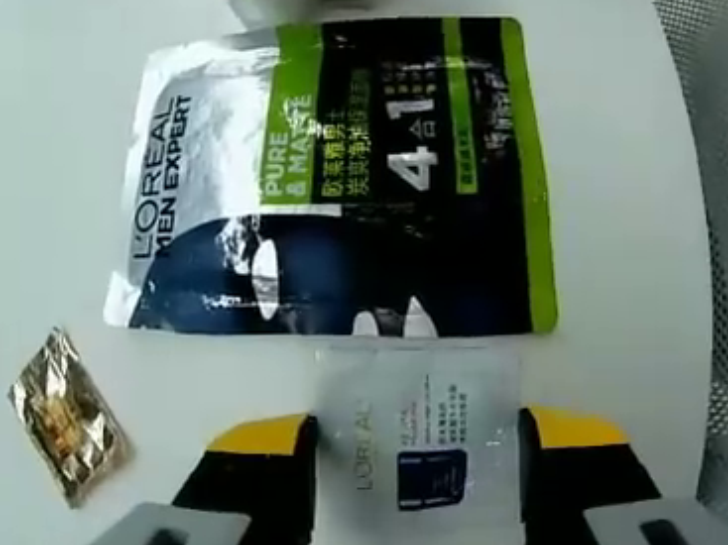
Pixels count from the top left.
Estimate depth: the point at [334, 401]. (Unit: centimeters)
approx. 12.9 cm
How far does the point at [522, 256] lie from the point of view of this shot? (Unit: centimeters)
approx. 12.7 cm
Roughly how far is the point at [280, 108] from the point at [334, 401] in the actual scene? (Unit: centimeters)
approx. 10.2 cm
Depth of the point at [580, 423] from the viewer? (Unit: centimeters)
approx. 8.7 cm
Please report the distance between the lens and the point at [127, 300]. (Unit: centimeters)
approx. 14.0 cm
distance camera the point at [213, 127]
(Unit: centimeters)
approx. 14.3 cm
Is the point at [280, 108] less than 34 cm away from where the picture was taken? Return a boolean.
true
